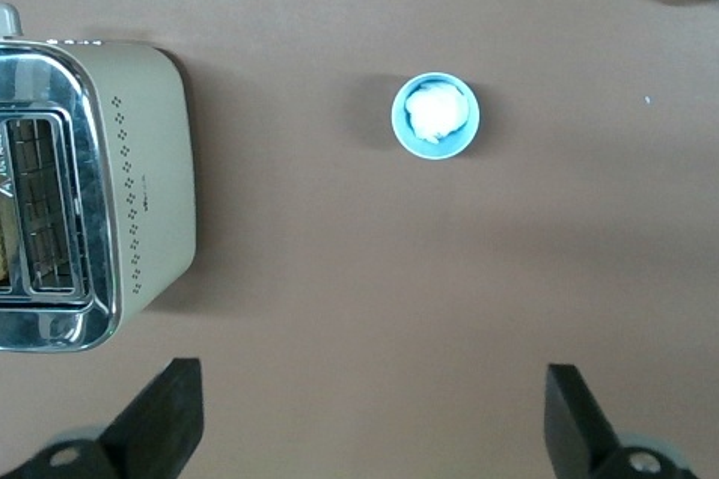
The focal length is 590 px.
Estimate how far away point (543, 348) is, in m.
0.644
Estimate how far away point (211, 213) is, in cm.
63.1
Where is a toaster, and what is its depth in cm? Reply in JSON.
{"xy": [80, 122], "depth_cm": 44.0}
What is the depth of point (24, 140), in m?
0.454
